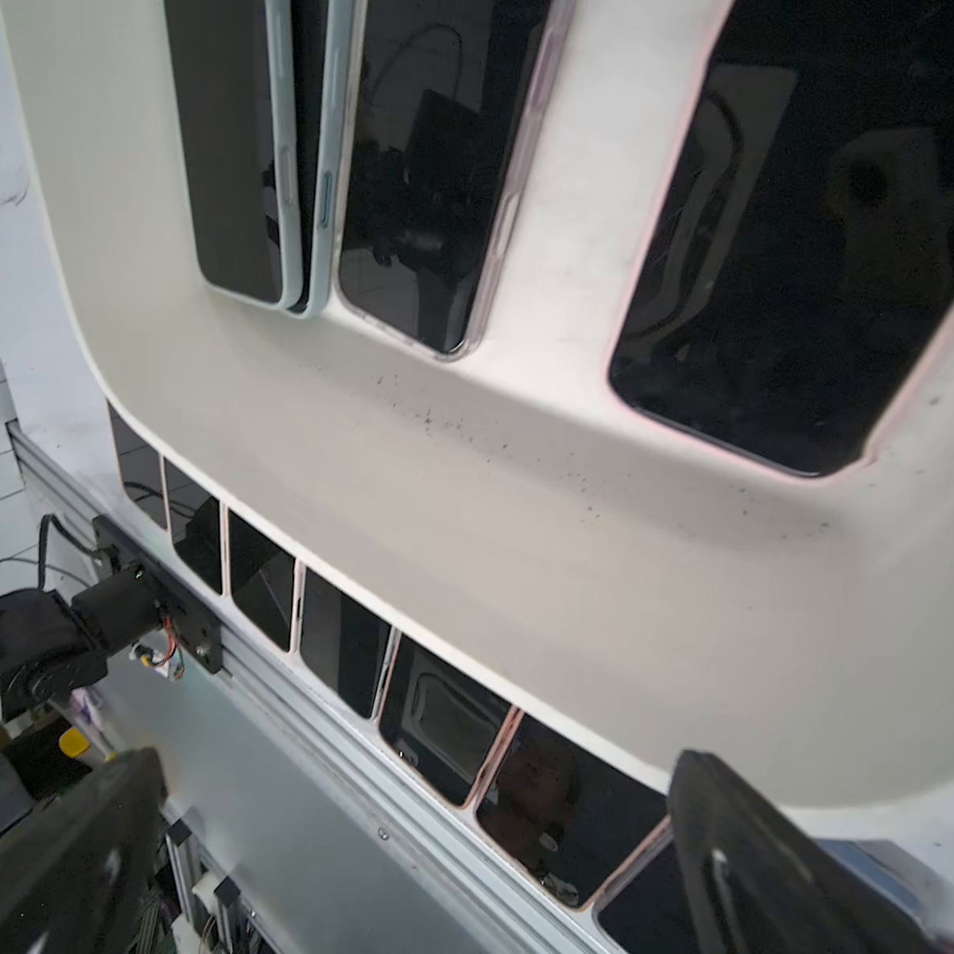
Left of the end effector or right of it, where's the phone near (460, 64)?
right
Along the line the hand is pointing, how far ahead of the fingertips does the phone near (460, 64) lie? Measure in inches. Just the number.
5.9
Is it an upward or downward move in the gripper's image to point at the phone near (460, 64)?
up
